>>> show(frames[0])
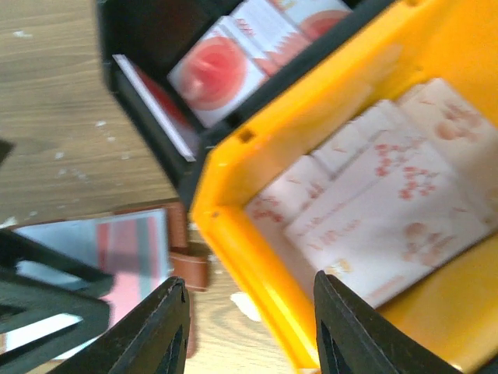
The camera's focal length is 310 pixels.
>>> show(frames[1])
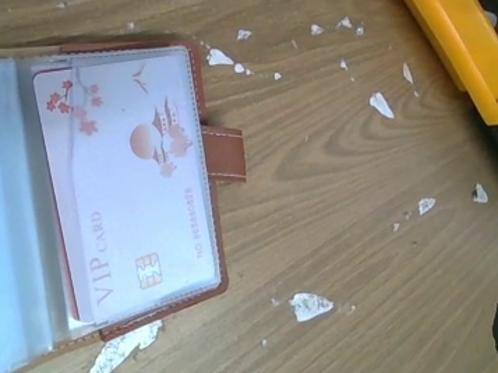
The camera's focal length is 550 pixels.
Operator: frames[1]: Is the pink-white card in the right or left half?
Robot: left
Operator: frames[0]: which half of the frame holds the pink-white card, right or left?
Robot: right
